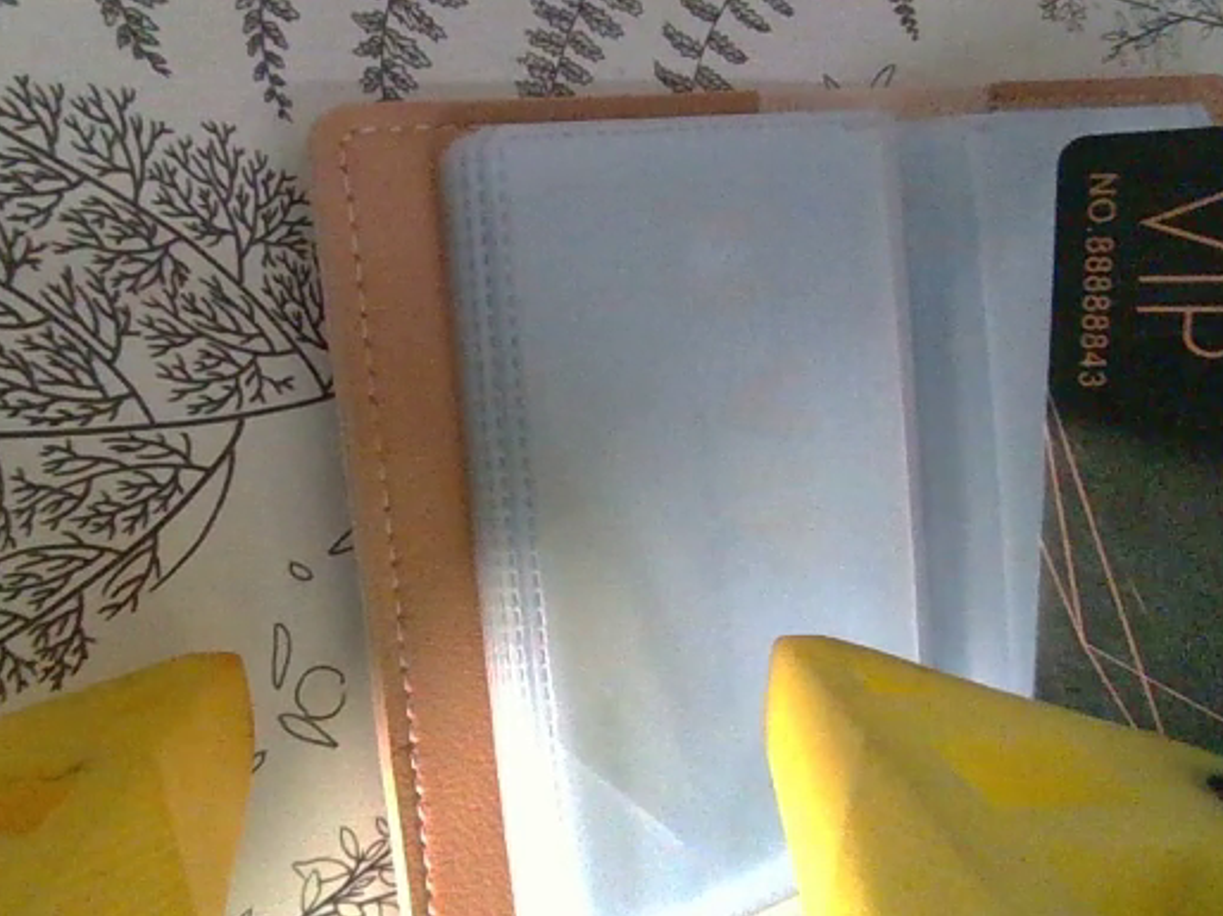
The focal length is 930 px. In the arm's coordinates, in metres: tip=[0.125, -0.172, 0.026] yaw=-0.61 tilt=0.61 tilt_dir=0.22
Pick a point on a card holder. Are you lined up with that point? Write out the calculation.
Card holder: at (415, 496)
Spot straight below the gripper: (478, 666)
Error right in the picture ≈ -0.007 m
Error up in the picture ≈ 0.018 m
Picture right, in the arm's axes = (cos(yaw), sin(yaw)) = (cos(-0.61), sin(-0.61)) = (0.820, -0.573)
Picture up, in the arm's axes = (-sin(yaw), cos(yaw)) = (0.573, 0.820)
Move = error right × picture right + error up × picture up = -0.007 × (0.820, -0.573) + 0.018 × (0.573, 0.820) = (0.005, 0.019) m
Target = tip + move = (0.125, -0.172) + (0.005, 0.019) = (0.130, -0.153) m
Length of the move = √(0.005² + 0.019²) = 0.01965 m
Lined up (within 0.02 m)? 0.01965 < 0.02, so yes
